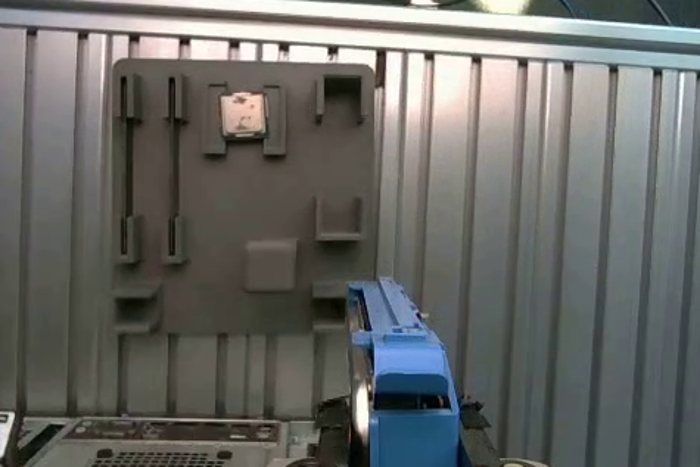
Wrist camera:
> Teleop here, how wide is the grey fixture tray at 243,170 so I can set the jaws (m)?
0.202 meters
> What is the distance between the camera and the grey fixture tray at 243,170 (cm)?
46.3 centimeters
